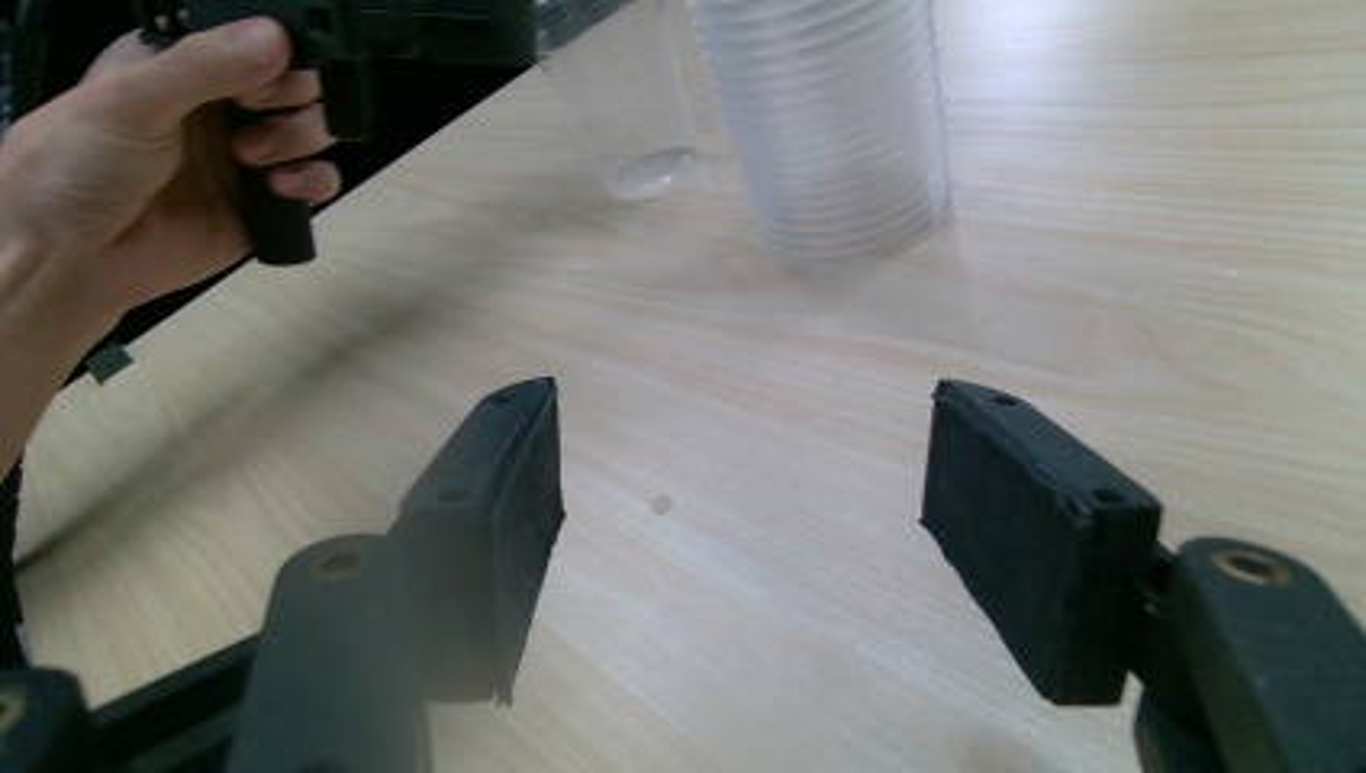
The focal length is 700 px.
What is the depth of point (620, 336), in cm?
25.5
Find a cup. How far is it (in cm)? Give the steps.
Location: (604, 40)
Endpoints: (565, 105), (681, 79)
Apparent span = sqrt((681 - 565)^2 + (105 - 79)^2) = 119 px
Actual span: about 5.3 cm
Distance = focal length * actual span / apparent span = 700 * 5.3 / 119 = 31.2 cm
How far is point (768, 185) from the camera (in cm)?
23.4
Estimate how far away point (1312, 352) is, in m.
0.16
